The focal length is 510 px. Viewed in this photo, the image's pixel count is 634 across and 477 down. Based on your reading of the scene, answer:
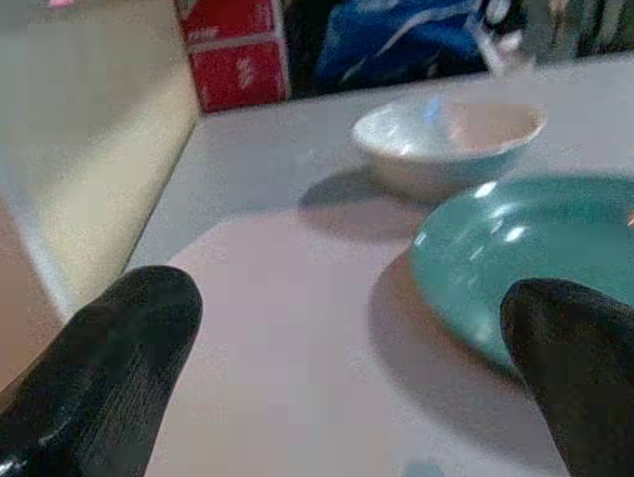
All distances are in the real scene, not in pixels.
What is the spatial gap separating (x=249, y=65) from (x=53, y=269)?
59.0 centimetres

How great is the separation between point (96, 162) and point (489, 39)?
70.5 cm

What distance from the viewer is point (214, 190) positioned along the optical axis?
538 mm

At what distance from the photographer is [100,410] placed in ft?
0.203

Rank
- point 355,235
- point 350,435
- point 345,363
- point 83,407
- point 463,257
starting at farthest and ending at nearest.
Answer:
point 355,235
point 463,257
point 345,363
point 350,435
point 83,407

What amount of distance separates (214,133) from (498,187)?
1.519ft

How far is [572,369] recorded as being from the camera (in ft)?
0.266

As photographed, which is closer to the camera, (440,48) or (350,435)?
(350,435)

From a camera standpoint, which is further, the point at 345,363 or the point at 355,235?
the point at 355,235

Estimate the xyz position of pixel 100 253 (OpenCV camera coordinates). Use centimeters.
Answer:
(-17.2, 1.2, 39.9)

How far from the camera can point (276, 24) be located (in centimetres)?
81.2

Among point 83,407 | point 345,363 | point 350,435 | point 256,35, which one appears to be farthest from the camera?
point 256,35

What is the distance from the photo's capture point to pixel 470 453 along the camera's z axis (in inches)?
8.99

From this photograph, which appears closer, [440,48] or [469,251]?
[469,251]

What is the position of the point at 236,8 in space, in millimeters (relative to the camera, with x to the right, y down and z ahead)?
(-126, -362, 796)

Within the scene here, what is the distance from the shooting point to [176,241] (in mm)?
450

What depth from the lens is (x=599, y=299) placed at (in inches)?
3.20

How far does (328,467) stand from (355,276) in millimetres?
154

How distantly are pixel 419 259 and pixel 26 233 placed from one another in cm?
24.4

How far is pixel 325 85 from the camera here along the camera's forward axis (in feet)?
3.045

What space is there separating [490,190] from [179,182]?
34.8 cm

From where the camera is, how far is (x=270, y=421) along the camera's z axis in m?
0.260

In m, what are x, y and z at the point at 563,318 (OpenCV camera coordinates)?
(0.041, 0.013, 0.083)
